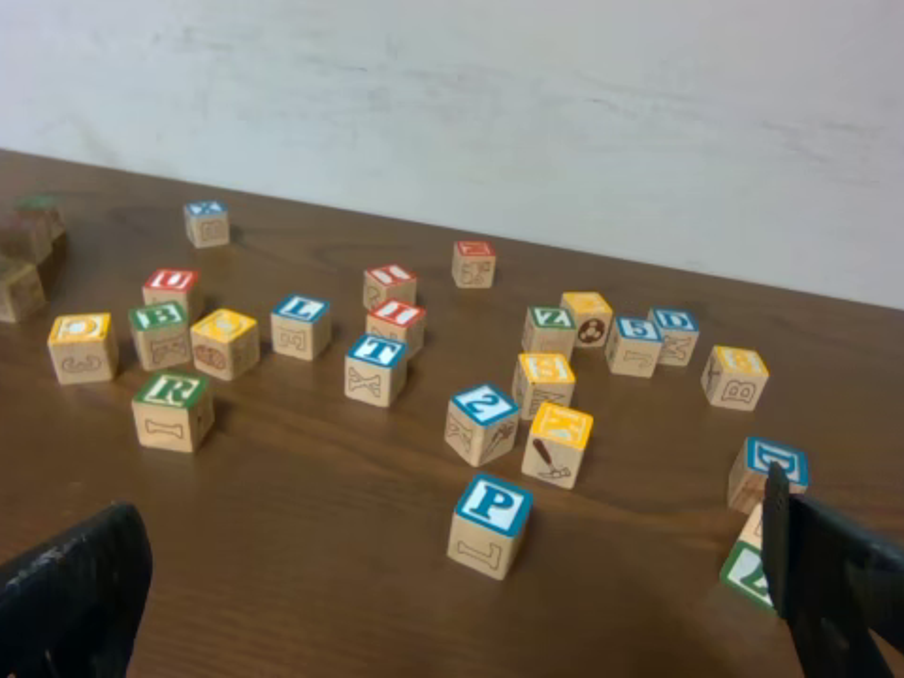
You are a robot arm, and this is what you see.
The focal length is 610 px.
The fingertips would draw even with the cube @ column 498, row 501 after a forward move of 0.152 m.
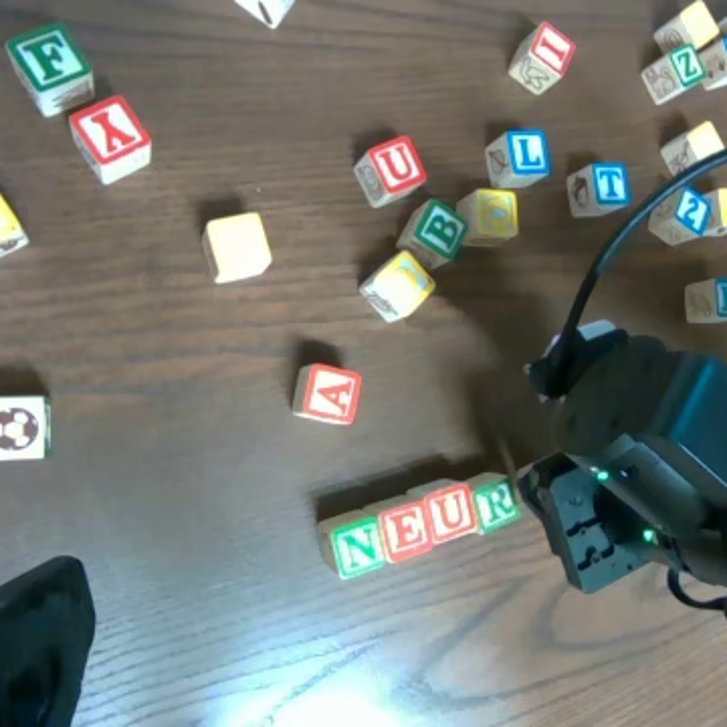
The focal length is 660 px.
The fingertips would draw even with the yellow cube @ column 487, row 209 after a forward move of 0.353 m.
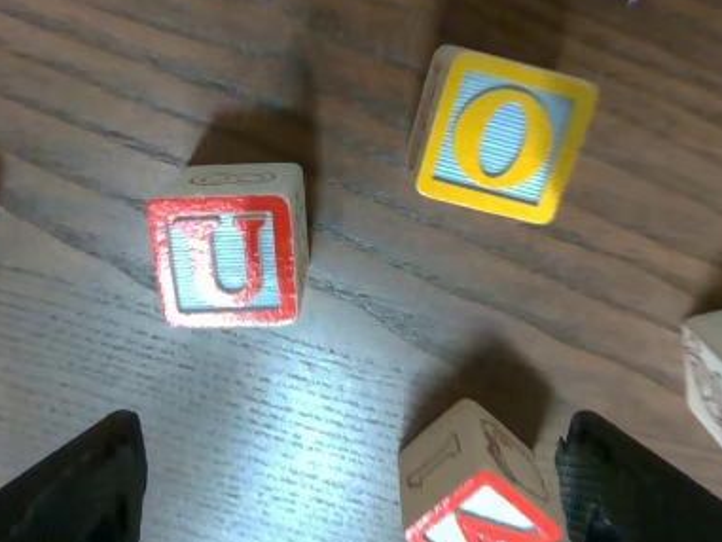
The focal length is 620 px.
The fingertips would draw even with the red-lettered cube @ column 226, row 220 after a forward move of 0.045 m.
